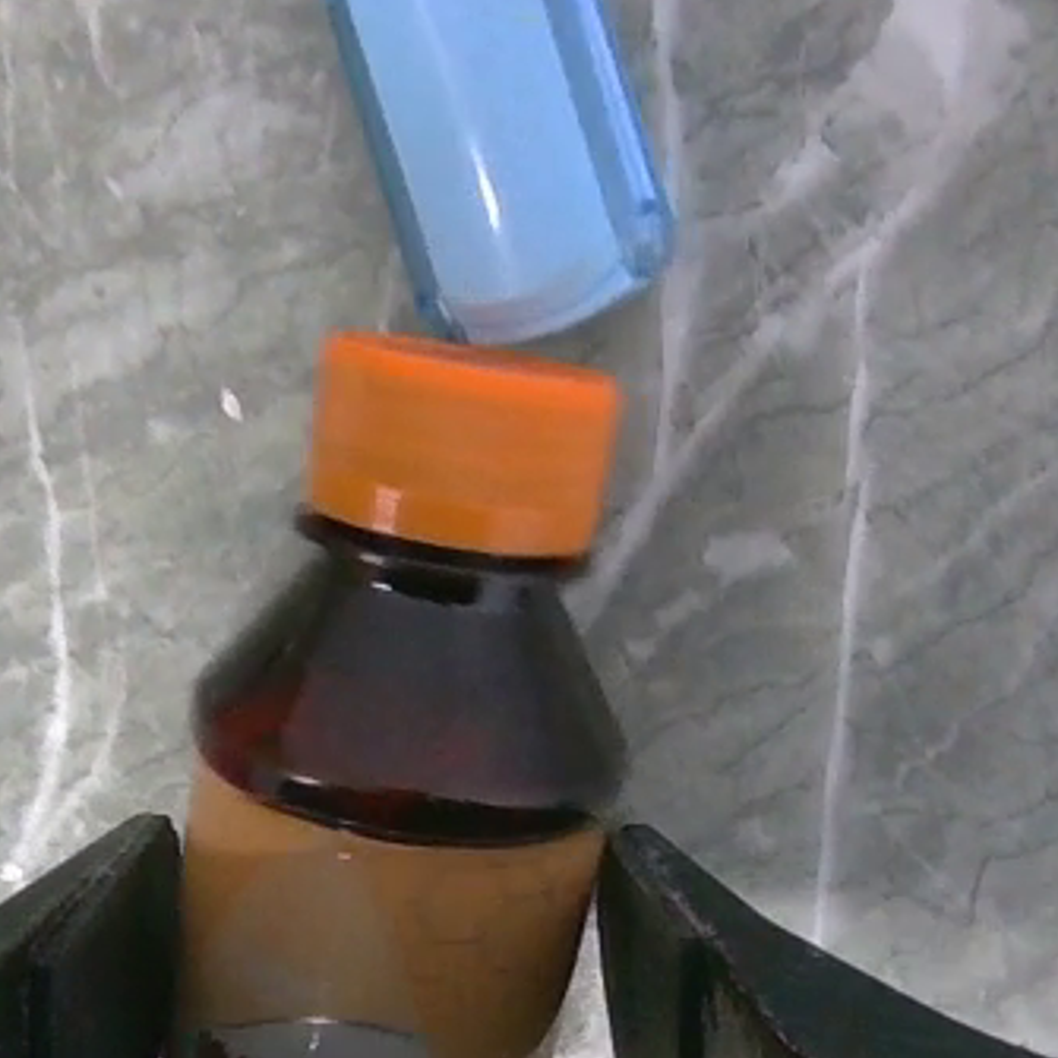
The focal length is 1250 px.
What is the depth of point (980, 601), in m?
0.135
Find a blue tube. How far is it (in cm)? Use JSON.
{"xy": [494, 121], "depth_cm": 11.9}
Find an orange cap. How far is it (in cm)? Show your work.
Position in the image: (462, 446)
Edges: (318, 428), (609, 467)
Size in the image = √((609 - 318)² + (467 - 428)²) = 294 px
Actual size ≈ 2.8 cm
Depth = focal length · actual size / size in the image = 1250 · 2.8 / 294 = 11.9 cm
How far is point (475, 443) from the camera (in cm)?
11.1
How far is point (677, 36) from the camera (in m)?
0.125
